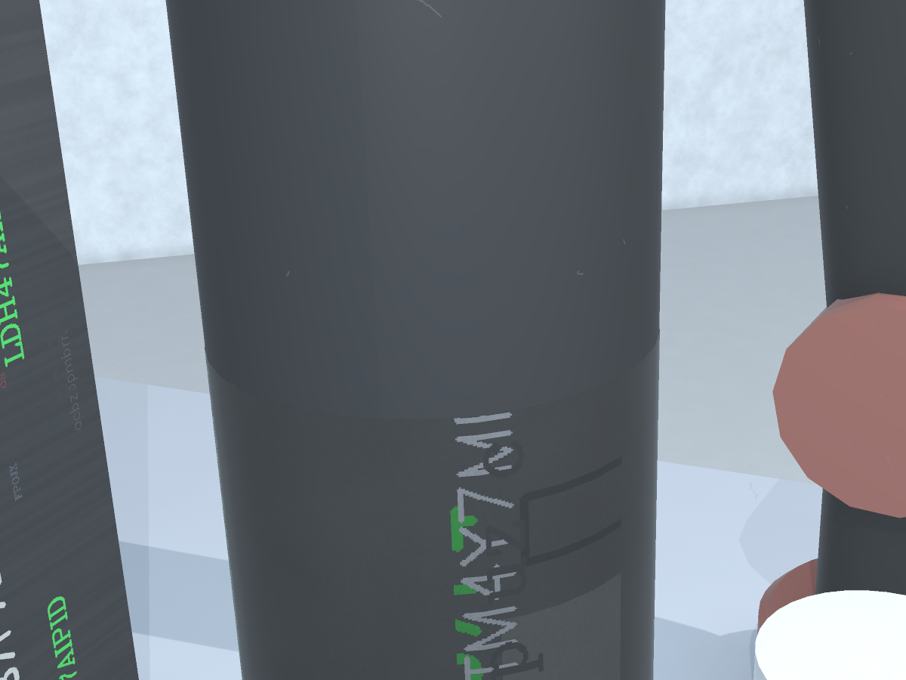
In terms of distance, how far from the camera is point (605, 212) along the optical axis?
8.95 inches

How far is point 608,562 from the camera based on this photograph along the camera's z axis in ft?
0.829

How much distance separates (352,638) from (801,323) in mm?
2785

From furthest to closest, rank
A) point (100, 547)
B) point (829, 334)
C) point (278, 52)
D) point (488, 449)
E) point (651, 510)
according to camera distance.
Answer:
point (100, 547), point (829, 334), point (651, 510), point (488, 449), point (278, 52)

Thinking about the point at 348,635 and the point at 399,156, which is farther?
the point at 348,635

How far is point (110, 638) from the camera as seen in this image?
1.202 ft

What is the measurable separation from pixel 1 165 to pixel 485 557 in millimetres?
150

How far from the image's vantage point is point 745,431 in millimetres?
2447

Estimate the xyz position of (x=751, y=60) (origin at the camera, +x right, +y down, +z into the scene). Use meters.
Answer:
(0.792, -0.742, 3.634)

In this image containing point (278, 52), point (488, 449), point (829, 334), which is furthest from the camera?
point (829, 334)

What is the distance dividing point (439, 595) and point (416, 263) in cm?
6.1

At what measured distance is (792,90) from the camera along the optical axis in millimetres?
3686

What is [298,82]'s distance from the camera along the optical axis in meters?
0.210

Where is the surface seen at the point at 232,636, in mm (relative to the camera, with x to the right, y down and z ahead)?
(-72, 96, 445)

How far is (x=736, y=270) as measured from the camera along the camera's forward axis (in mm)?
3252

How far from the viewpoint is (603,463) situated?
0.244 m

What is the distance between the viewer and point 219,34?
216 mm

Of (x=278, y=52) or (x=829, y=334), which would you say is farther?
(x=829, y=334)

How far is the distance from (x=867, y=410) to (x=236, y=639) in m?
0.218

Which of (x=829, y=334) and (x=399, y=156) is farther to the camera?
(x=829, y=334)

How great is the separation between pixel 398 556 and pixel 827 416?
5.75 inches

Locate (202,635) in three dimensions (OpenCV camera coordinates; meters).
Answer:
(-0.082, 0.096, 0.446)

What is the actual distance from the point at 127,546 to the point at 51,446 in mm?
174
